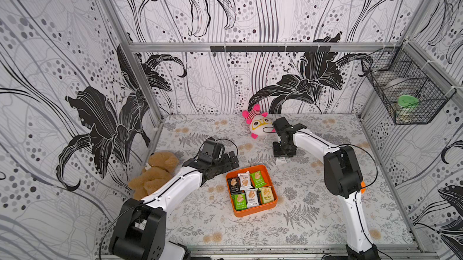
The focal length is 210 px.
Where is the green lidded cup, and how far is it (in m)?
(406, 106), 0.732 m
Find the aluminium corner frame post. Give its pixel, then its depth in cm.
(136, 67), 99.5 cm
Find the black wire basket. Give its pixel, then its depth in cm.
(412, 91), 82.6 cm
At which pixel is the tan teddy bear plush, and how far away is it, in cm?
(161, 164), 93.0 cm
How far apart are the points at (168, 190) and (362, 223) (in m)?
0.558
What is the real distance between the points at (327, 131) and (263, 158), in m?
0.397
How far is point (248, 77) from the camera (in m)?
1.086
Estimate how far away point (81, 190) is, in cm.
71.3
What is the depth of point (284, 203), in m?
0.910
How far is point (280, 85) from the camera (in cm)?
111.9
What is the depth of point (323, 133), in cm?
116.3
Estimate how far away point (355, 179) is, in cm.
61.9
